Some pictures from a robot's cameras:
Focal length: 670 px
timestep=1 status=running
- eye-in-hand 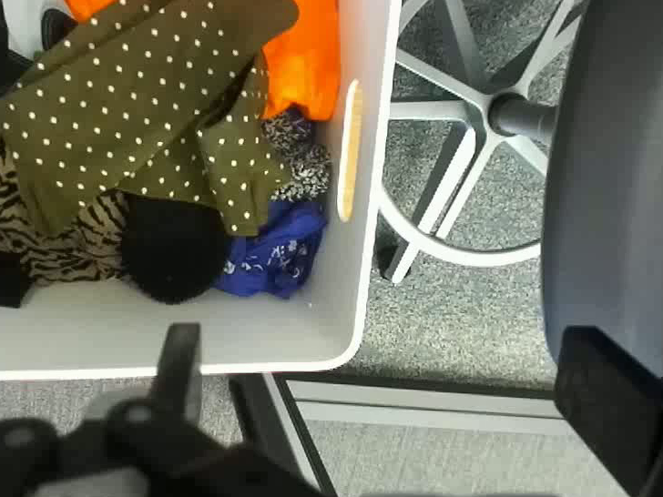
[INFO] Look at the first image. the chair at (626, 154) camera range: 564mm
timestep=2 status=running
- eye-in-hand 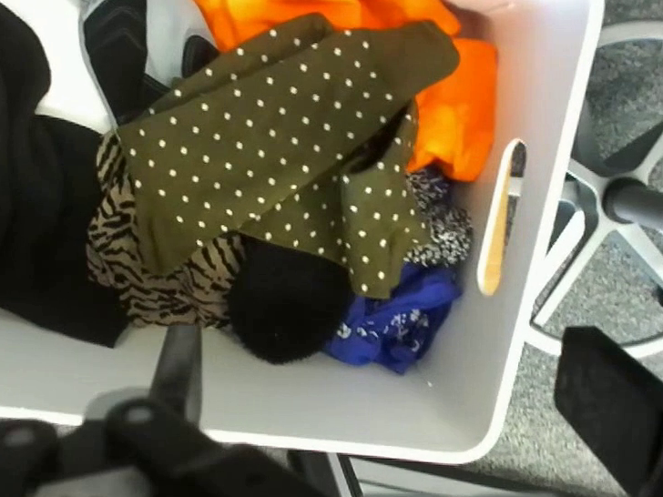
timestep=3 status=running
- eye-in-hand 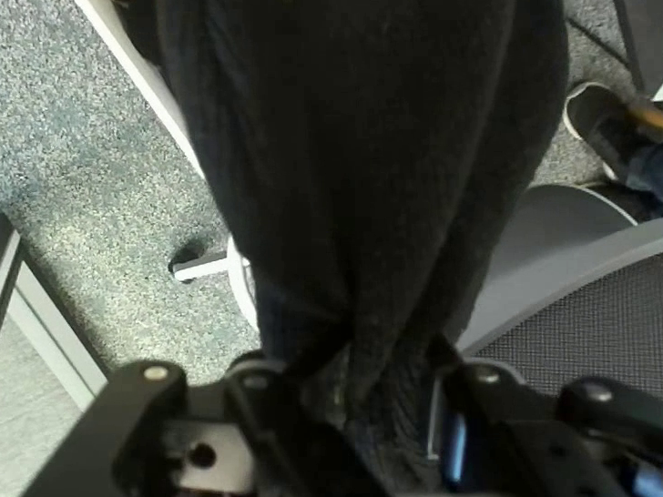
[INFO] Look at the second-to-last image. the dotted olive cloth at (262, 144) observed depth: 409mm
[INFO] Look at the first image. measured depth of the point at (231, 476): 90mm
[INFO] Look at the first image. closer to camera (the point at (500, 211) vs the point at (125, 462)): the point at (125, 462)
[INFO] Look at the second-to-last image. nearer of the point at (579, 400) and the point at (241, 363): the point at (579, 400)
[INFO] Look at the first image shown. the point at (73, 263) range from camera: 507mm
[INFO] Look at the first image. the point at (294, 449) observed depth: 1116mm
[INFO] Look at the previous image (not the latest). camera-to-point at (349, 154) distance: 413mm
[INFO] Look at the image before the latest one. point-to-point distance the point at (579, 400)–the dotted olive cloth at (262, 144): 287mm
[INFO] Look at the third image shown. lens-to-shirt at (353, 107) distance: 131mm
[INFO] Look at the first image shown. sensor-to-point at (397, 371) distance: 1470mm
